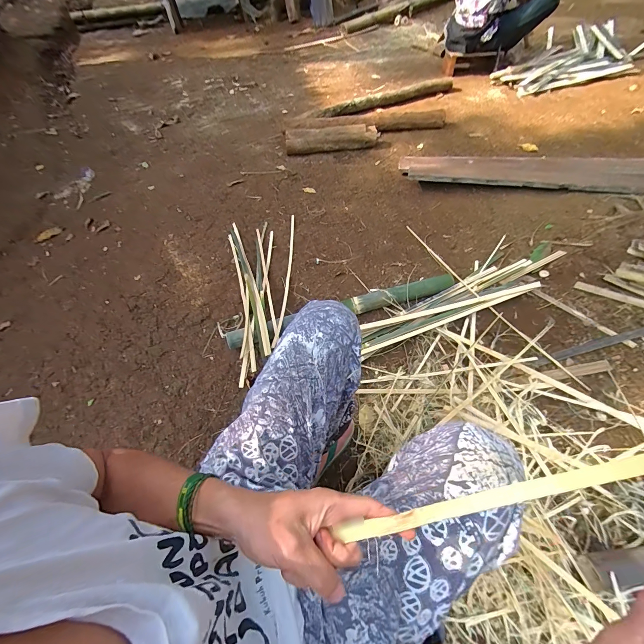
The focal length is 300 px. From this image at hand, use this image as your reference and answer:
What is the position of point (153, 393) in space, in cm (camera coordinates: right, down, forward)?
(-51.6, 22.0, 92.6)

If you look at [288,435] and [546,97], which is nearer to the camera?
[288,435]

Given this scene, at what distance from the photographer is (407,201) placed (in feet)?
4.419

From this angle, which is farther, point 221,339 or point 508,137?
point 508,137

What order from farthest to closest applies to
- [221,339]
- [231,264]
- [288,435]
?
[231,264], [221,339], [288,435]

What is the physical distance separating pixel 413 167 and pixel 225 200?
915 millimetres

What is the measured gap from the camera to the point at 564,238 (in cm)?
104.5

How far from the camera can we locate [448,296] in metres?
0.978

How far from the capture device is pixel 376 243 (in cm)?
119.8

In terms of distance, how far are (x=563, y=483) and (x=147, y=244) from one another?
1568mm

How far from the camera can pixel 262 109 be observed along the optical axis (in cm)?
208.0

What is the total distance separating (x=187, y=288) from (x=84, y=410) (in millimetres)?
505

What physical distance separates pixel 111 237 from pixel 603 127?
100.20 inches

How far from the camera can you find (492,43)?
1.887 metres

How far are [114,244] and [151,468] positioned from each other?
1.391 meters

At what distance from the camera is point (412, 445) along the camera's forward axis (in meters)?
0.419

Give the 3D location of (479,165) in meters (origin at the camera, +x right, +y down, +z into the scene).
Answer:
(0.721, -0.716, 1.383)

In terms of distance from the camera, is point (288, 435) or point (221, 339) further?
point (221, 339)

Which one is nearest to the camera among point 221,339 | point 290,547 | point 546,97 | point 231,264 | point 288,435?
point 290,547

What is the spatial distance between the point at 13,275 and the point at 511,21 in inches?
119.17

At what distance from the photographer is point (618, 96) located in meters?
1.724

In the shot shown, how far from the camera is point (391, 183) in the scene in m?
1.441

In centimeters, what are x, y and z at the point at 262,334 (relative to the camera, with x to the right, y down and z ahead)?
(-18.3, 3.9, 92.6)
